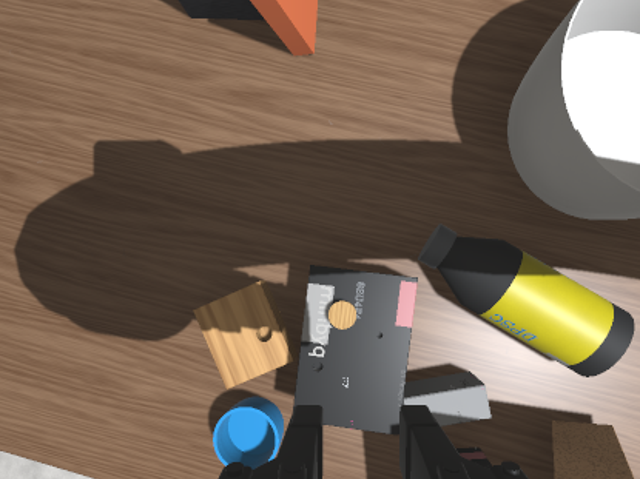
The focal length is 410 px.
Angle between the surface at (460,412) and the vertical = 90 degrees
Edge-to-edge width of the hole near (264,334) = 12 mm
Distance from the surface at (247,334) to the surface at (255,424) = 74 mm
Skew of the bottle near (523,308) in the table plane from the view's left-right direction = 31 degrees
